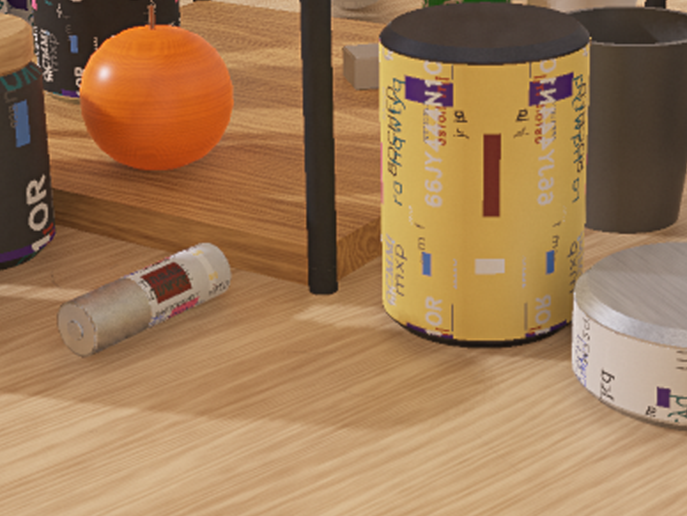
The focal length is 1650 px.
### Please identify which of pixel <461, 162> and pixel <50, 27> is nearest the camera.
Pixel <461, 162>

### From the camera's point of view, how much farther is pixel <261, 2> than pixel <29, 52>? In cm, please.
~44.4 cm

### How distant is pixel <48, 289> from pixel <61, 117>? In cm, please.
~17.7 cm

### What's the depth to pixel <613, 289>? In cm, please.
~54.5 cm

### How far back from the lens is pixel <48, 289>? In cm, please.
~64.6 cm

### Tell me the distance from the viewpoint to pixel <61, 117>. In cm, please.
~80.2 cm

